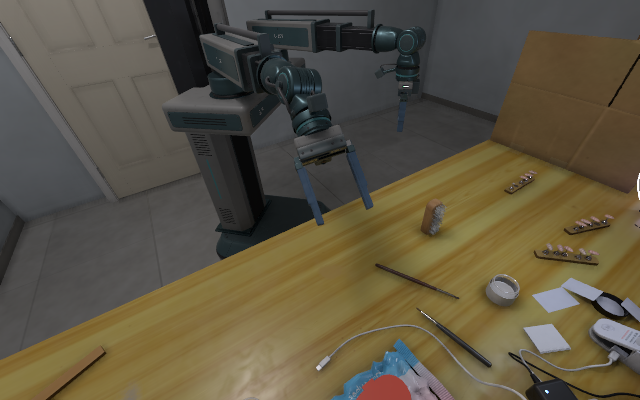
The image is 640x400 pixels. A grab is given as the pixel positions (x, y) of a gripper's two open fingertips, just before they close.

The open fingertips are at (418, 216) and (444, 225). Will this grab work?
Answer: No

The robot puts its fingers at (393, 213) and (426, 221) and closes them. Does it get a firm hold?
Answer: No

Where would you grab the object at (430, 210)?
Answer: [[420, 210], [446, 217]]

